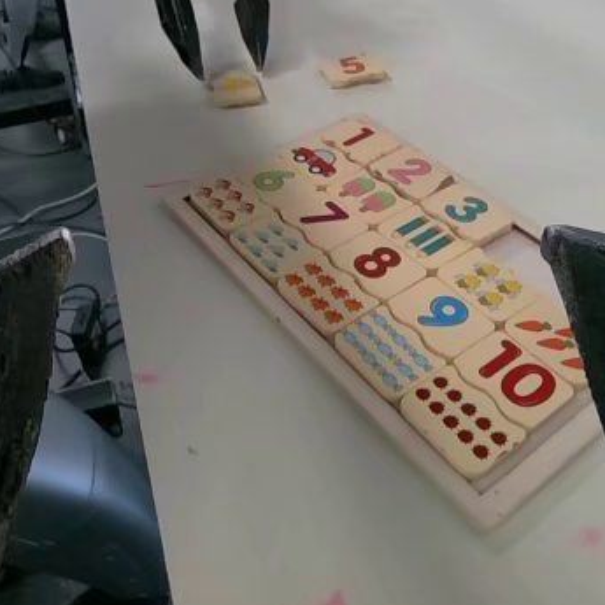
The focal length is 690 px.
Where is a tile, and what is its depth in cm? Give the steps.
Pixel: (458, 419)
Opposite edges: (423, 381), (497, 458)
Apparent size = √((497 − 423)² + (458 − 381)²) = 107 px
True size ≈ 3.5 cm
Depth = focal length × true size / apparent size = 690 × 3.5 / 107 = 22.6 cm
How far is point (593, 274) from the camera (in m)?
0.09
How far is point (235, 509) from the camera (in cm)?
22.0
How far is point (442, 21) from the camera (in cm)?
47.9
